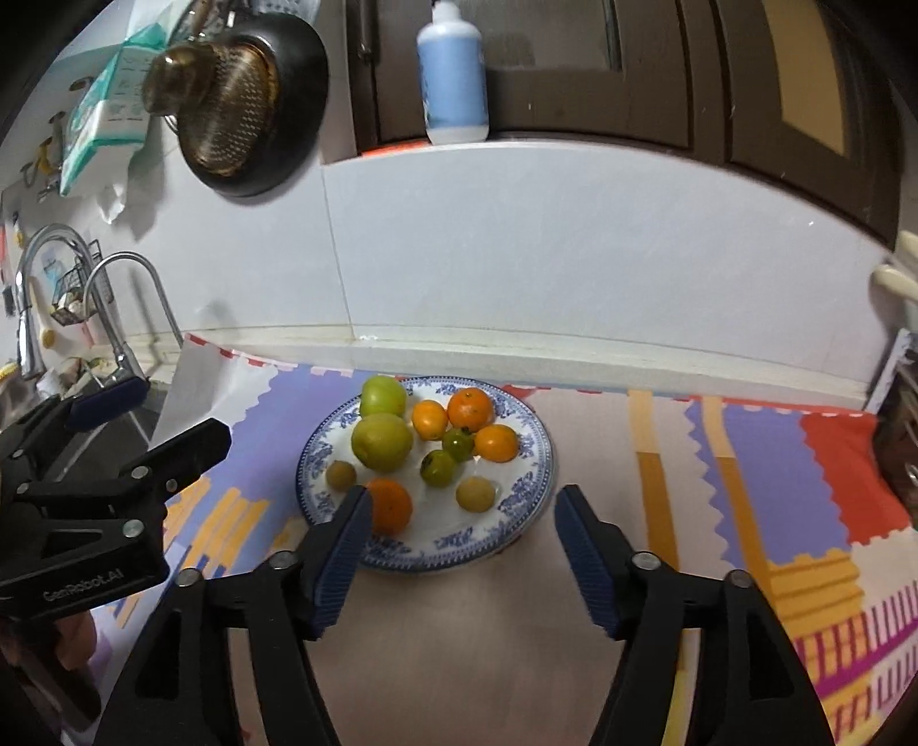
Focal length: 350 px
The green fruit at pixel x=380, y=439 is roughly 48 mm across.
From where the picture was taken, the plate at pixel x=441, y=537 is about 233 mm away.
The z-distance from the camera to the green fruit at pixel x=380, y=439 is 269 mm.
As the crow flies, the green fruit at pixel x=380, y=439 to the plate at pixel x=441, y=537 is 89 mm.
